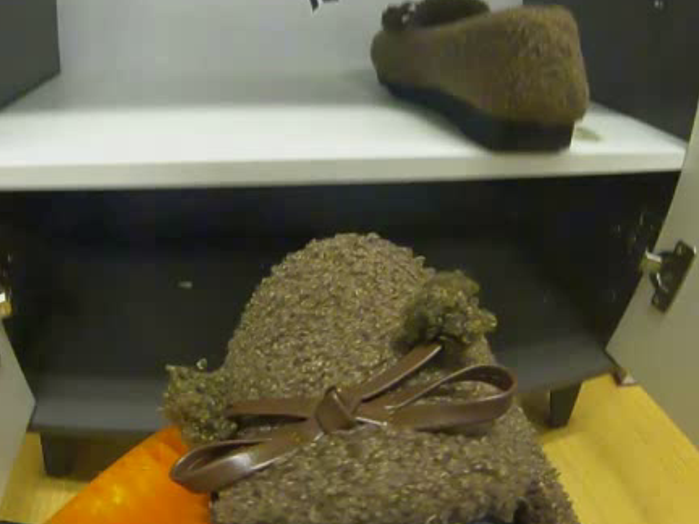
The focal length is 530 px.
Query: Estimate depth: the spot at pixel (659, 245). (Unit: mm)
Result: 354
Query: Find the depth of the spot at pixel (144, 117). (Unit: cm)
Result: 30.4
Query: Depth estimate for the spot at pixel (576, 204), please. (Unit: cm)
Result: 45.8
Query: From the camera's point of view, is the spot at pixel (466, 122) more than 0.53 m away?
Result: No
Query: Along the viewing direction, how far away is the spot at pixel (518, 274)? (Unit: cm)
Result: 52.5
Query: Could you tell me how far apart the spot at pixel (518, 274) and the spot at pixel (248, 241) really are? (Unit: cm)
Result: 29.0
